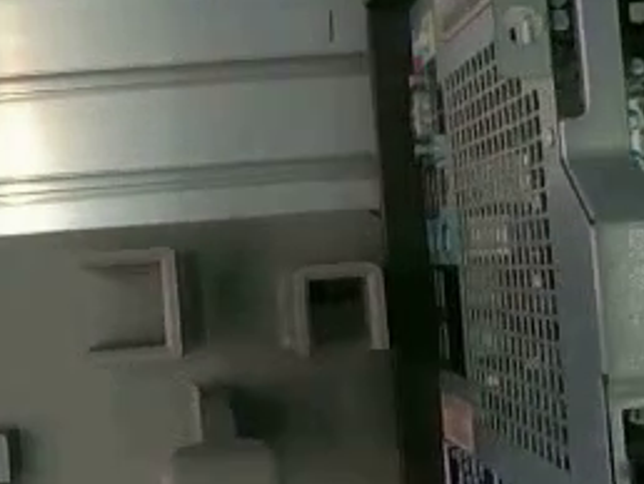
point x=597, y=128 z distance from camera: 9.1 inches.
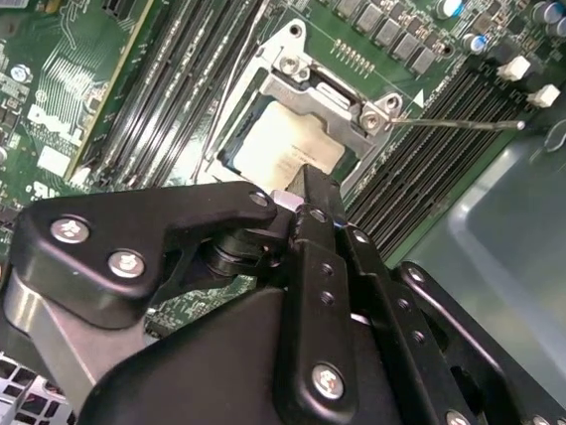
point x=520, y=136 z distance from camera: 7.7 inches.
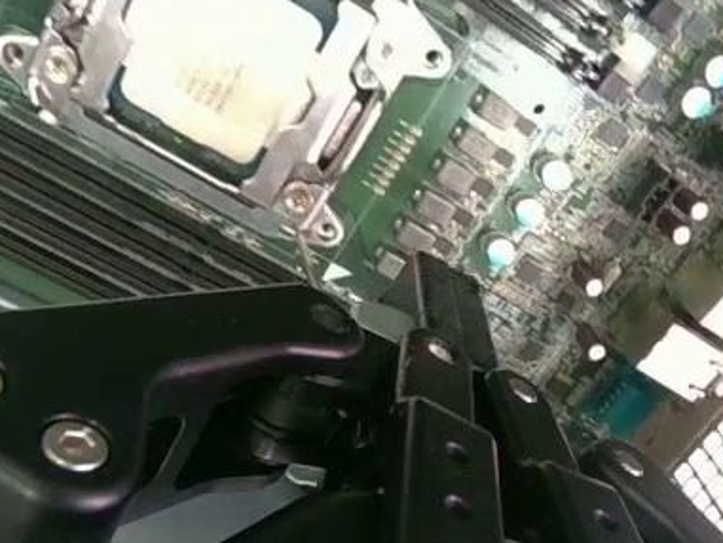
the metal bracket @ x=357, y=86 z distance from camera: 8.1 inches.
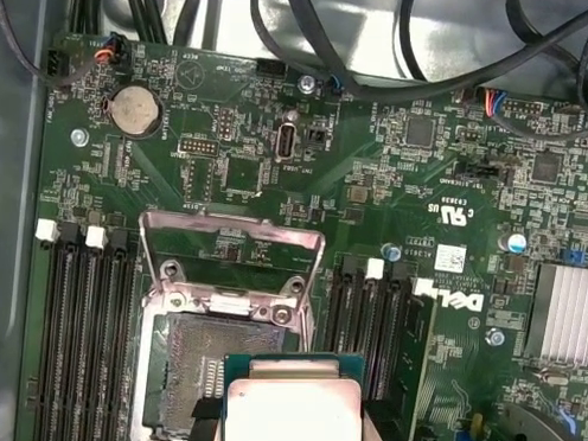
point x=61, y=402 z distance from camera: 8.1 inches.
